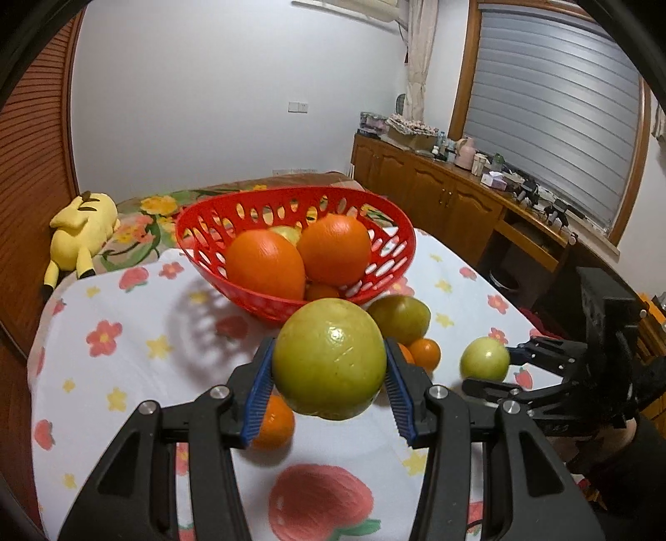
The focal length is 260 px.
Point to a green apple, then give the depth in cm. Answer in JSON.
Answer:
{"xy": [329, 360], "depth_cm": 8.8}

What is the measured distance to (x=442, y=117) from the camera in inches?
65.23

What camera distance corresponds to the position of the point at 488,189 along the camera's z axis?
118.3cm

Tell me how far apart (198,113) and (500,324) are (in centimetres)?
206.7

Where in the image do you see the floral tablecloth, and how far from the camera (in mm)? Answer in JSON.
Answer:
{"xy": [125, 375], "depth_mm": 172}

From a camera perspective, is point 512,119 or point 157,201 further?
point 512,119

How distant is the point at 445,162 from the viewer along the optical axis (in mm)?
1593

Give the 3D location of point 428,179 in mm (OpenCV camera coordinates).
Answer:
(650, -648, 1534)

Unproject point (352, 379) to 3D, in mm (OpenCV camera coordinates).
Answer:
(8, 37, 86)

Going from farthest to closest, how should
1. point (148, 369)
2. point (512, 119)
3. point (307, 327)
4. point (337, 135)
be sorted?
point (337, 135), point (512, 119), point (148, 369), point (307, 327)

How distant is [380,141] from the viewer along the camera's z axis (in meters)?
1.857

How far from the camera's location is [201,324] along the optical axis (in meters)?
0.243

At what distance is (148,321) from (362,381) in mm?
255

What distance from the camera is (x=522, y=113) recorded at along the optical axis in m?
1.114

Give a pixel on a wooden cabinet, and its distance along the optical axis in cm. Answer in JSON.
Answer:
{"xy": [437, 187], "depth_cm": 148.4}

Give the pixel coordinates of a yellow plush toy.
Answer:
(81, 233)

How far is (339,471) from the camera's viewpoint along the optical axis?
15.3 centimetres

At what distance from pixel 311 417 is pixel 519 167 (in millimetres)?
1934

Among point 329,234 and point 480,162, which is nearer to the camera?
point 329,234

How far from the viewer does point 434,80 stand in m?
1.563

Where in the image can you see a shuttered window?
[554, 108]

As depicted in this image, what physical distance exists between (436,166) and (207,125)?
1655 mm
